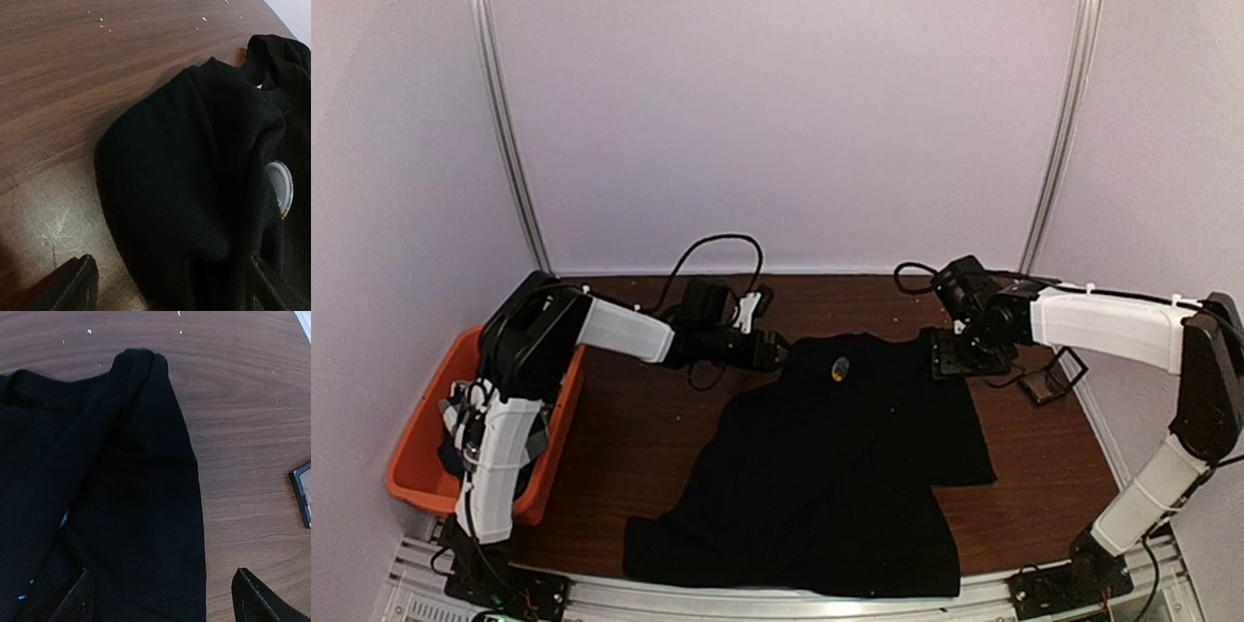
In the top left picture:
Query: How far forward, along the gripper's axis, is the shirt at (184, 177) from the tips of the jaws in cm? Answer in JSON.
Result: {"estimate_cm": 6.1}
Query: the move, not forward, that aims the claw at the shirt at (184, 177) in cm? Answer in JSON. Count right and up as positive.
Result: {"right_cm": 0.8, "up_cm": 0.7}
